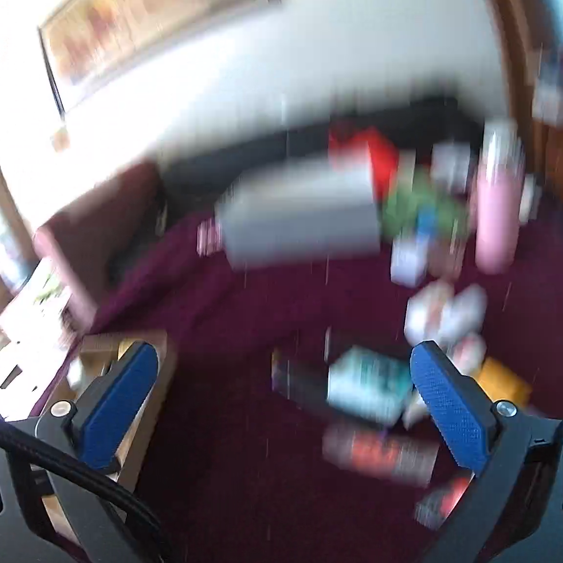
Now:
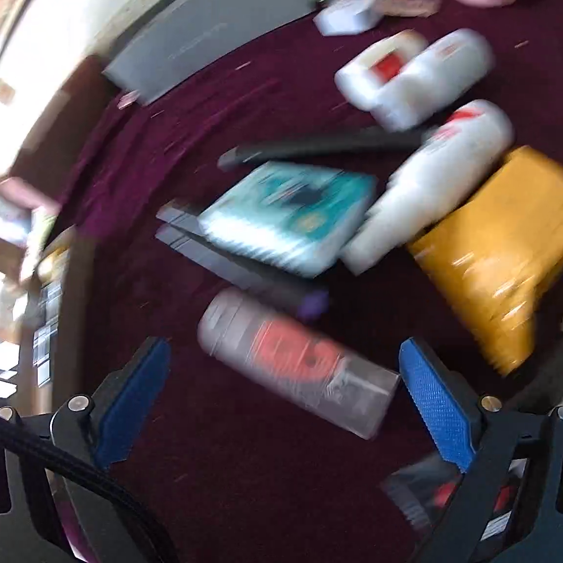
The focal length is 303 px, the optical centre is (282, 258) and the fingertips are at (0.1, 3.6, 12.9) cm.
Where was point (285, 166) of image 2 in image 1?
[370, 352]
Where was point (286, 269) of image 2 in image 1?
[374, 421]
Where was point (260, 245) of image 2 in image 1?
[363, 406]
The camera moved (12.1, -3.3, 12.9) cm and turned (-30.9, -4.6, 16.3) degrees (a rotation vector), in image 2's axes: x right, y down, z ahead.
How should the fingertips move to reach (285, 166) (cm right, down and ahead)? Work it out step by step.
Match in image 1: (370, 352)
Lens distortion: too large to triangulate
Estimated depth ≈ 17.5 cm
Right of the camera ≈ 0.2 cm
Down from the camera ≈ -5.5 cm
Offset = (right, down, depth) - fingertips = (0.2, -5.5, 17.5) - (0.1, 3.6, 12.9) = (0.1, -9.1, 4.6) cm
Would closing now pinch that exact spot? no
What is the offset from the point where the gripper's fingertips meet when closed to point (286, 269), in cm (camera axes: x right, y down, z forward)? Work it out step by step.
Match in image 1: (374, 421)
Lens distortion: too large to triangulate
Estimated depth ≈ 14.6 cm
Right of the camera = (x - centre x) × depth / focal length = (286 - 282) × 14.6 / 303 = 0.2 cm
Down from the camera = (y - centre y) × depth / focal length = (269 - 258) × 14.6 / 303 = 0.5 cm
Offset = (right, down, depth) - fingertips = (0.2, 0.5, 14.6) - (0.1, 3.6, 12.9) = (0.1, -3.1, 1.7) cm
Would closing now pinch that exact spot? no
